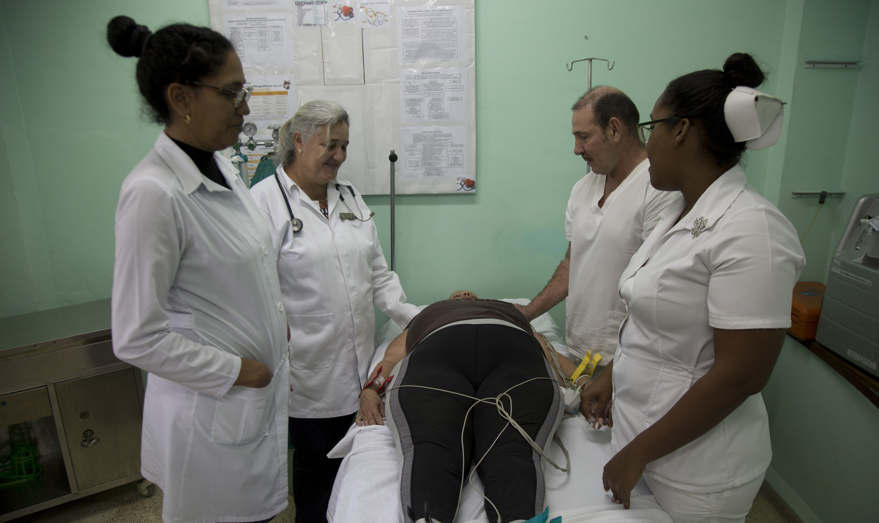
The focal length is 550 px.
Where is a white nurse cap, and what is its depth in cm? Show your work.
Position in the image: (753, 117)
Endpoints: (731, 91), (775, 141)
Apparent size = sqrt((775 - 731)^2 + (141 - 91)^2) = 67 px
True size ≈ 11.8 cm
Distance from the camera = focal length * true size / apparent size = 550 * 11.8 / 67 = 96.9 cm
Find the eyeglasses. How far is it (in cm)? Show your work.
Position in the image: (229, 92)
Endpoints: (187, 83), (250, 98)
Apparent size = sqrt((250 - 187)^2 + (98 - 83)^2) = 65 px
True size ≈ 13.6 cm
Distance from the camera = focal length * true size / apparent size = 550 * 13.6 / 65 = 115.1 cm
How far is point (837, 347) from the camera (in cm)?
167.4
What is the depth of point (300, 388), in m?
1.711
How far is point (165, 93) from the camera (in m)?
1.093
